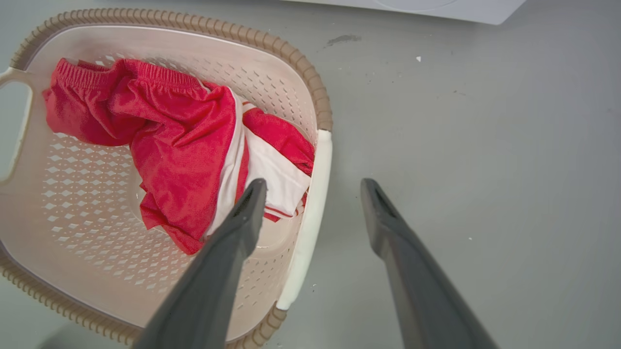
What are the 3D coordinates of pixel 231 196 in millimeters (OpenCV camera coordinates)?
(-86, 28, 268)

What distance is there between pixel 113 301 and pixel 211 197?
0.122 metres

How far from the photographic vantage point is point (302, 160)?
10.97 inches

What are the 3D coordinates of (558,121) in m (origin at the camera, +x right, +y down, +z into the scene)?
(0.307, -0.061, 0.279)

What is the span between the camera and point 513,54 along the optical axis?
29.2 cm

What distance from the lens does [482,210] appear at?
28.5 cm

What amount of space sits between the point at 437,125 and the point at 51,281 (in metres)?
0.421

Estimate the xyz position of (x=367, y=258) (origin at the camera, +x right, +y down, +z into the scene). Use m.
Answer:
(0.074, 0.109, 0.299)

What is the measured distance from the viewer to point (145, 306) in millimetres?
199

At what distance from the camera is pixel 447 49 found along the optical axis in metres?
0.303

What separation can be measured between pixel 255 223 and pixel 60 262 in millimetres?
247

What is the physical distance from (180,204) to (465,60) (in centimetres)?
39.3

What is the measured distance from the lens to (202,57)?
22.9 cm

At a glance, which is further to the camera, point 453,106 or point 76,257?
point 453,106

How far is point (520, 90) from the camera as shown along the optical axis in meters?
0.288

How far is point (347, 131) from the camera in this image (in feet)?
1.028

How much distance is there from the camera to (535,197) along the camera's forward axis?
0.907ft

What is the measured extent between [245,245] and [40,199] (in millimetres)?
312

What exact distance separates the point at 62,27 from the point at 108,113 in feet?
0.281
